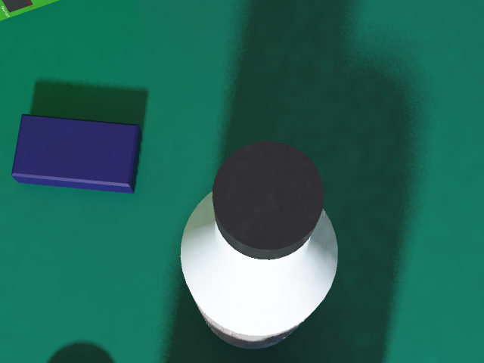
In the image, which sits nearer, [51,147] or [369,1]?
[51,147]

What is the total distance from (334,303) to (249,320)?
6.15 inches

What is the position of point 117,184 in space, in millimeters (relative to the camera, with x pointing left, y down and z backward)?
(68, 2, -433)

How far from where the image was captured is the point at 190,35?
47.4 centimetres

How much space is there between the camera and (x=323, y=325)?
1.417 feet

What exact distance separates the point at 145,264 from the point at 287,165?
0.240m

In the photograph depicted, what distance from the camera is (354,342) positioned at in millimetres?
430

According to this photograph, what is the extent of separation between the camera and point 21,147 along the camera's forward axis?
0.437m

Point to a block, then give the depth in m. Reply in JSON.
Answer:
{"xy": [77, 153], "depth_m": 0.437}

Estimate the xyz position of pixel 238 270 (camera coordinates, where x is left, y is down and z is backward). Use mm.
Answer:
(1, 29, -255)

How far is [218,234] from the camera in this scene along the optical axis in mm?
242

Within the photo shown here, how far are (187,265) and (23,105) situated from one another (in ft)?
0.700

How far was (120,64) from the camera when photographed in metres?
0.469

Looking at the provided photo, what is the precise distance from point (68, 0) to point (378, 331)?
0.873 feet

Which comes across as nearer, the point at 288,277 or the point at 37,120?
the point at 288,277

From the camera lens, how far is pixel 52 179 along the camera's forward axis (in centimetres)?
43.4

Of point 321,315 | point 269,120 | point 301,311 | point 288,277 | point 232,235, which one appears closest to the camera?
point 232,235

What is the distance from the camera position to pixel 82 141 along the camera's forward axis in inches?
17.26
